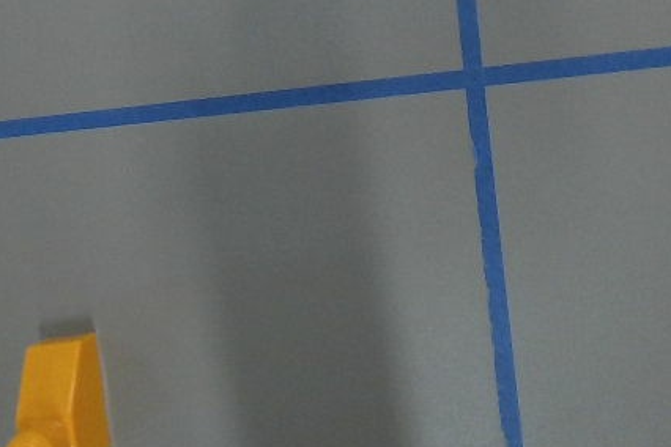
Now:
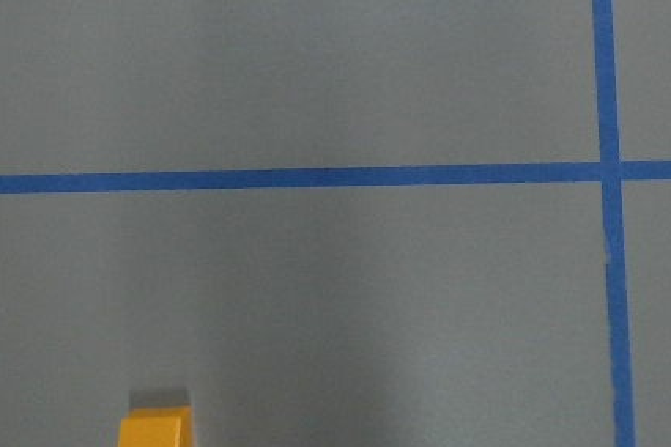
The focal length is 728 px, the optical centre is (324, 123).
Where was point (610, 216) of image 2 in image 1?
[476, 122]
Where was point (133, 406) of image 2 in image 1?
[43, 337]
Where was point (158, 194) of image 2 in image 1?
[50, 137]
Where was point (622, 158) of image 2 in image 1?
[484, 64]
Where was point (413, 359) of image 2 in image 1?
[297, 274]
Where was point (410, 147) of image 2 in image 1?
[281, 71]
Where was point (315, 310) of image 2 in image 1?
[203, 235]
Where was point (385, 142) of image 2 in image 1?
[257, 69]
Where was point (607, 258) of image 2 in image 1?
[475, 163]
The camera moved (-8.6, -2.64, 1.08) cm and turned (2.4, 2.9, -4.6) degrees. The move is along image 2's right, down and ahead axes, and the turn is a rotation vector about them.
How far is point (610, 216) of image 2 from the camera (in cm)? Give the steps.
Same point in image 1: (476, 122)
Lens distortion: small
With the camera's turn undone = (476, 122) rotated by (-2.4, -2.9, 4.6) degrees = (436, 163)
Parallax in x = 436 − 610 = -174 px
Pixels from centre = 436 − 324 = 112 px
Depth = (focal length × move right − pixels from centre × move ahead) ÷ parallax = (728 × (-8.6) − 112 × 1.08) ÷ (-174) = (-6260.8 − 120.96) ÷ (-174) = -6381.76 ÷ (-174) = 36.7 cm
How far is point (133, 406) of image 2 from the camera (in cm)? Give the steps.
Same point in image 1: (43, 337)
Lens distortion: small
With the camera's turn undone = (43, 337) rotated by (-2.4, -2.9, 4.6) degrees = (-22, 350)
Parallax in x = -22 − 133 = -155 px
Pixels from centre = -22 − 324 = -346 px
Depth = (focal length × move right − pixels from centre × move ahead) ÷ parallax = (728 × (-8.6) − (-346) × 1.08) ÷ (-155) = (-6260.8 − (-373.68)) ÷ (-155) = -5887.12 ÷ (-155) = 38.0 cm
